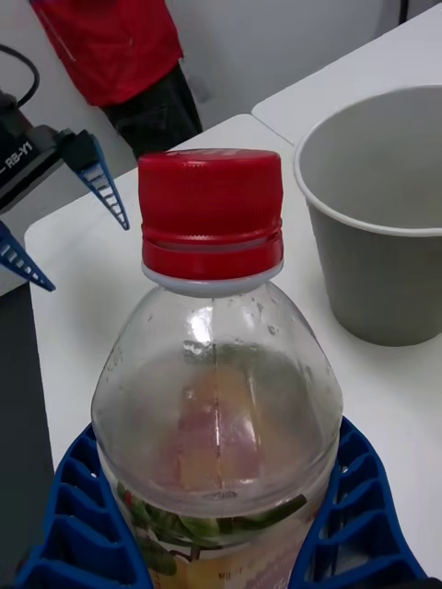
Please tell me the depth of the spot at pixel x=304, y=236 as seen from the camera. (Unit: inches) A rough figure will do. 23 in.
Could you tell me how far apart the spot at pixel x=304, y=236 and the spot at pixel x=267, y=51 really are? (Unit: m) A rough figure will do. 1.49 m.
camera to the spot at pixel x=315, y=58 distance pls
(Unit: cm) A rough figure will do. 177 cm.
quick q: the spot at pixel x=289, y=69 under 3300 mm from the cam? Yes.
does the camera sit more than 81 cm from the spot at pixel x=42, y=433 Yes.
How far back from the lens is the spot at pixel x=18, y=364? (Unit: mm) 1610 mm.
